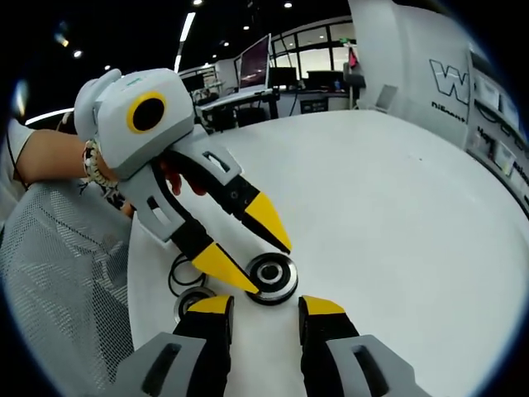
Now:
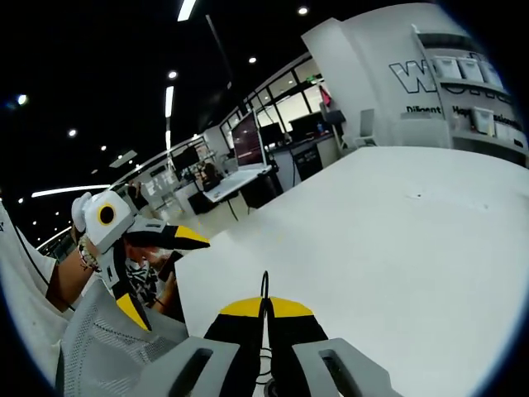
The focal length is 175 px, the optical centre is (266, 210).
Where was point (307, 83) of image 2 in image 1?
[338, 43]
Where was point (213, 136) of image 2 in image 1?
[225, 67]
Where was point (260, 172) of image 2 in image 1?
[259, 92]
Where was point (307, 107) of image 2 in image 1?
[330, 64]
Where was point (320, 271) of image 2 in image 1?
[292, 184]
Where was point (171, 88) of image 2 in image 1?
[193, 13]
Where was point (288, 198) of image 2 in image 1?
[282, 122]
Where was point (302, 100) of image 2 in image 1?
[328, 57]
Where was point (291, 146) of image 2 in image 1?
[301, 92]
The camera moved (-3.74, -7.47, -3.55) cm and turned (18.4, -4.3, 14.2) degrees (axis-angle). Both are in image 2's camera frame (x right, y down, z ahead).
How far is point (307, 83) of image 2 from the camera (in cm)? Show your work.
Match in image 1: (338, 43)
Lens distortion: too large to triangulate
Estimated depth ~ 276.5 cm
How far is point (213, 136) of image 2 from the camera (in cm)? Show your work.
Match in image 1: (225, 67)
Lens distortion: too large to triangulate
Estimated depth ~ 500.0 cm
